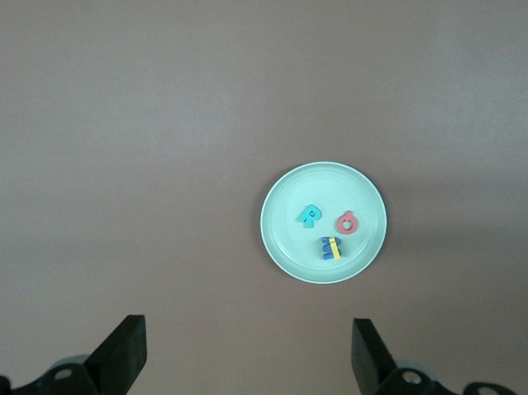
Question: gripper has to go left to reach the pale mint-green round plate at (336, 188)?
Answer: no

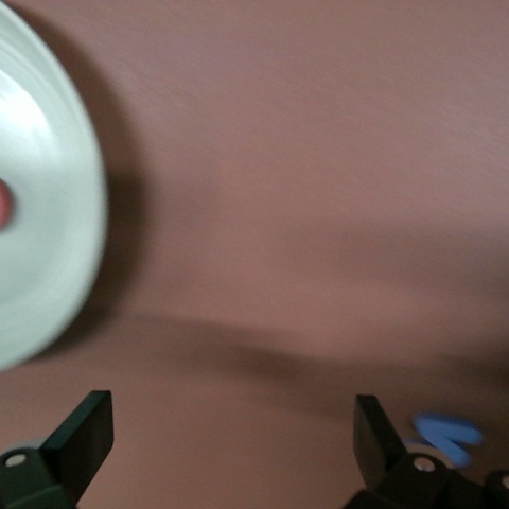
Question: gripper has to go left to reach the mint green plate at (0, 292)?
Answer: yes

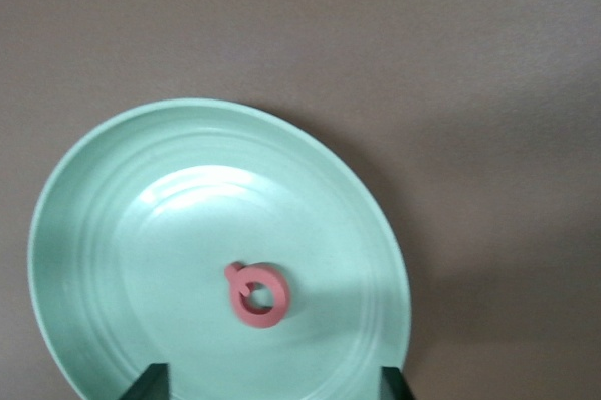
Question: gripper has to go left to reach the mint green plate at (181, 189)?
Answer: yes

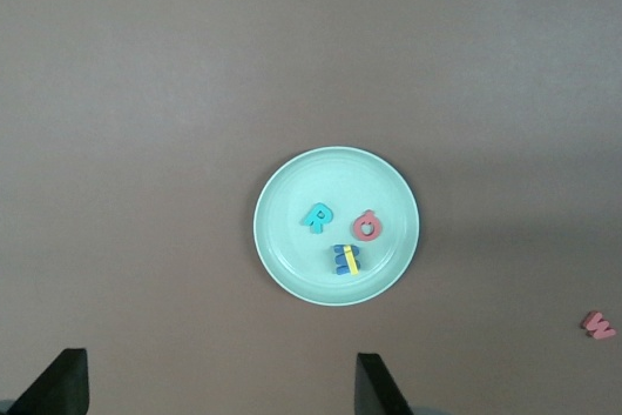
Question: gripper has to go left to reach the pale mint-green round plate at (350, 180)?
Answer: no

